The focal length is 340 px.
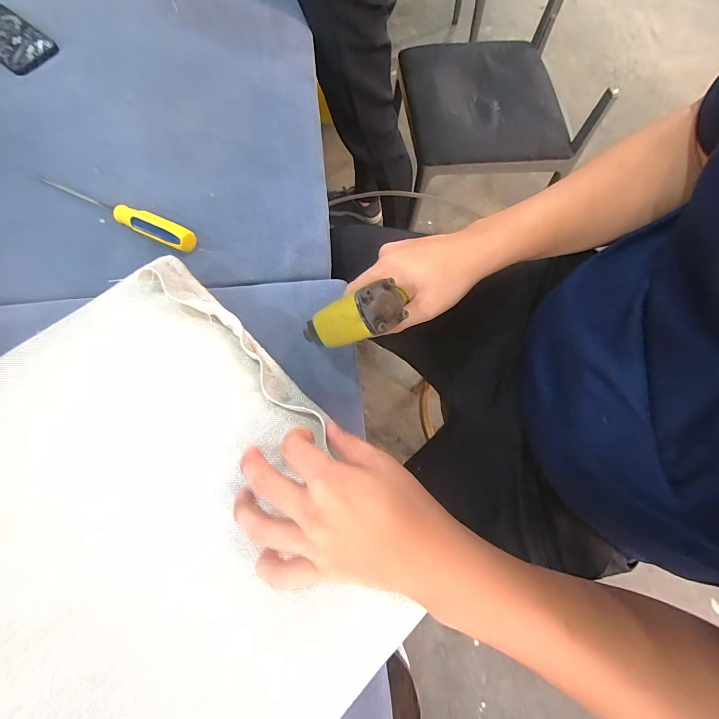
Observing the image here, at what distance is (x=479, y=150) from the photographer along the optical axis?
3.170ft

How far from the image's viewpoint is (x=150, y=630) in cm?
26.3

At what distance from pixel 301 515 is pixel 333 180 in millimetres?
1634

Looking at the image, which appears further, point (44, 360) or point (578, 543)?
point (578, 543)

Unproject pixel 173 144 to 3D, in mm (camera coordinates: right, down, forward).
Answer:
(-274, -317, 497)

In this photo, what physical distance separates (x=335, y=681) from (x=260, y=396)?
9.41 inches

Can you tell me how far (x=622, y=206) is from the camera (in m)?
0.32

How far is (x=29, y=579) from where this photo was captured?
0.27 m

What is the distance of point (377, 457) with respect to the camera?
0.27m

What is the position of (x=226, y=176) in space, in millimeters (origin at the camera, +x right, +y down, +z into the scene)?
(-192, -263, 485)

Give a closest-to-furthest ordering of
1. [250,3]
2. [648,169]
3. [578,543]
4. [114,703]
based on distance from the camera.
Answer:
[114,703] < [648,169] < [578,543] < [250,3]

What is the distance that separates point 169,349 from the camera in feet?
1.10

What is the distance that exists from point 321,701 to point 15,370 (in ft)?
1.29

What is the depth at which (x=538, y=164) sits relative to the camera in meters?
0.99

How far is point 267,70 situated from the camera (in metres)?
0.55

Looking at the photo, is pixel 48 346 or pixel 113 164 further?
pixel 113 164

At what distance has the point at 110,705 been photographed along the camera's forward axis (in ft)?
0.81

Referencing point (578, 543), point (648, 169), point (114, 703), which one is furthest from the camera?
point (578, 543)

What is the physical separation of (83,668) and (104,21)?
0.88m

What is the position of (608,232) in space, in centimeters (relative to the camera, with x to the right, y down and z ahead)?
(25.0, -12.7, 33.9)

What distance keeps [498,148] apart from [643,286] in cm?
90.0

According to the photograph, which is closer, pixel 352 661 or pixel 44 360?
pixel 352 661

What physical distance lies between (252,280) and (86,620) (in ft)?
1.19
